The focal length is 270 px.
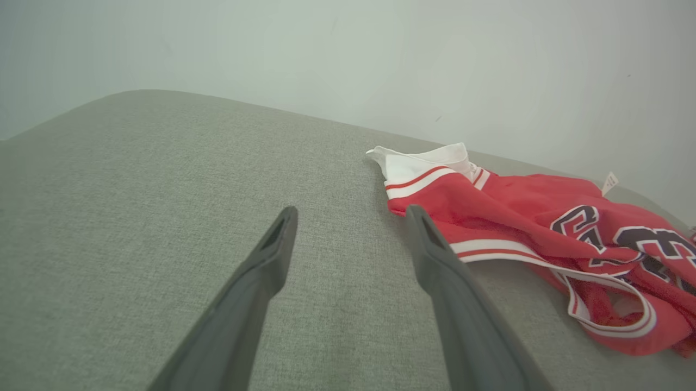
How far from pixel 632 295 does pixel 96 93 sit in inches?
35.67

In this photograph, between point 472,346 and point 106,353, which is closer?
point 472,346

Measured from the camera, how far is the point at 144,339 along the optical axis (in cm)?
14.2

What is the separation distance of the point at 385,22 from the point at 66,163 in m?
0.518

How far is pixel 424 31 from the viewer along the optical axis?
0.495 meters

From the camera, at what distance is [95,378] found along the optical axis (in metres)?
0.126

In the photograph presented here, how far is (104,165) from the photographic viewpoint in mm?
230

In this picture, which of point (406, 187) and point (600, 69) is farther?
point (600, 69)

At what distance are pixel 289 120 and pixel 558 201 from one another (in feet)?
1.116

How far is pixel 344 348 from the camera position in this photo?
0.521 feet

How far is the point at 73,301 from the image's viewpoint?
14.6 cm

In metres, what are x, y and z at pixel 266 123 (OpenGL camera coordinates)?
(-0.111, 0.114, -0.358)

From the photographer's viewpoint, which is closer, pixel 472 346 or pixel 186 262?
pixel 472 346

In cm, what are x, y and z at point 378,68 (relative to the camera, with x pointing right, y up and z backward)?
(6.3, 28.1, -53.2)

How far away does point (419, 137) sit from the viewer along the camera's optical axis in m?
0.615

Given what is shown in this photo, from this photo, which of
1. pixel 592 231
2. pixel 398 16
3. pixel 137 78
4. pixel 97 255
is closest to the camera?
pixel 97 255

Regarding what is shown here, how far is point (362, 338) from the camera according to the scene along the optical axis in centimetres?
16.4

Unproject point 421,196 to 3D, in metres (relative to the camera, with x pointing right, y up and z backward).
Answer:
(0.060, 0.008, -0.214)

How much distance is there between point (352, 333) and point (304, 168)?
171mm

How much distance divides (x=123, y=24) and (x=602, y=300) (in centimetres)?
81.5

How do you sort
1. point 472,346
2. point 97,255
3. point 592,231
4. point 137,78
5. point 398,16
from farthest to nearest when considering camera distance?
point 137,78 > point 398,16 > point 592,231 > point 97,255 > point 472,346

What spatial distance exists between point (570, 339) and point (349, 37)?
21.75 inches

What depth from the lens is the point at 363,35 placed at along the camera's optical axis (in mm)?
500
